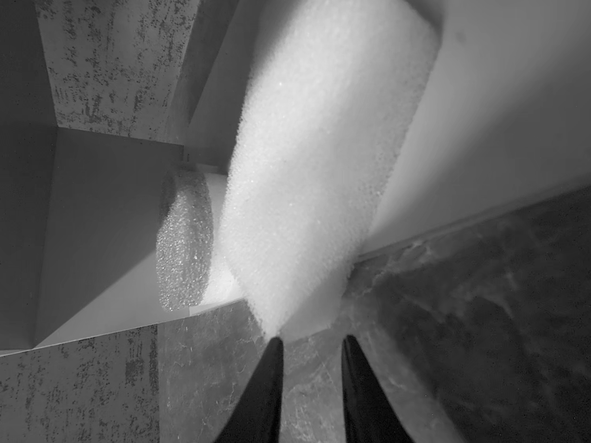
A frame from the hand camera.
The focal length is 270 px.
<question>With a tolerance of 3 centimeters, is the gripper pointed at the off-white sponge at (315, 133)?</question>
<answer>No</answer>
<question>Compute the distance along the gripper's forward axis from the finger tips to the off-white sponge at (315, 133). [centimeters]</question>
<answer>2.6 centimeters</answer>
